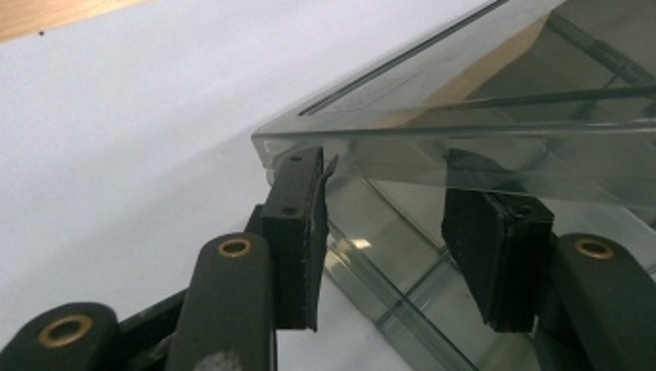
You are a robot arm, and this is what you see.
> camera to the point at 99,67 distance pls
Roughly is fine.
21 cm
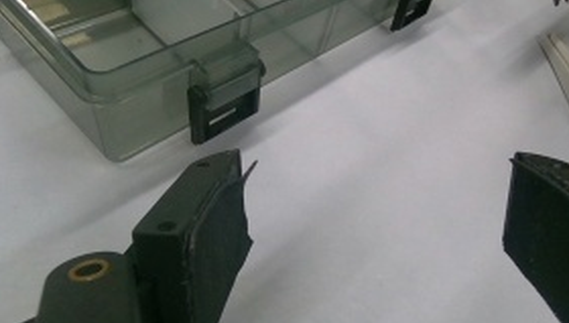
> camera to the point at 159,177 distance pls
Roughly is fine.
15 cm
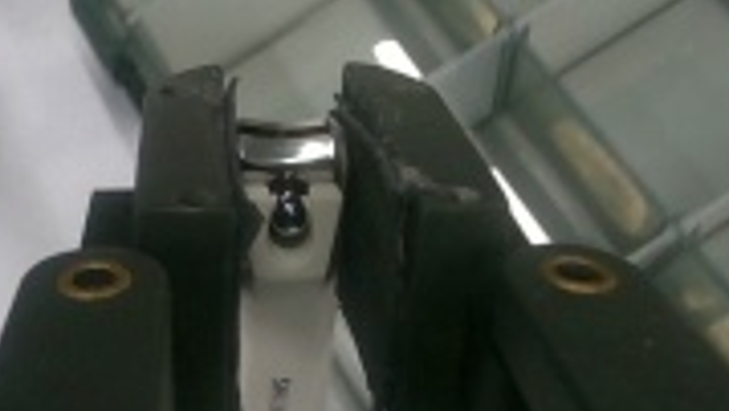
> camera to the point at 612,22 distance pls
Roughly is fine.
21 cm
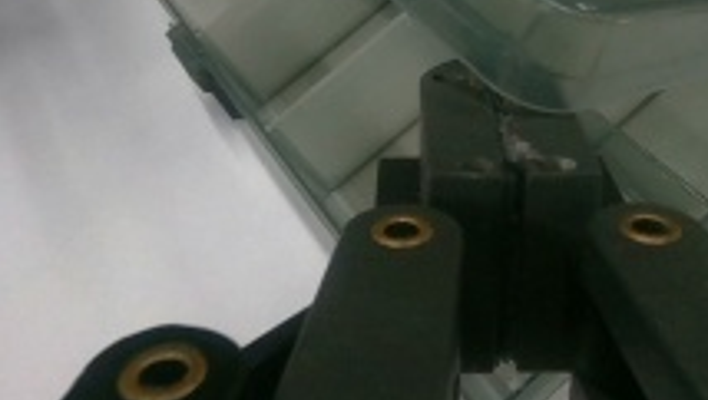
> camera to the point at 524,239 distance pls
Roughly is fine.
8 cm
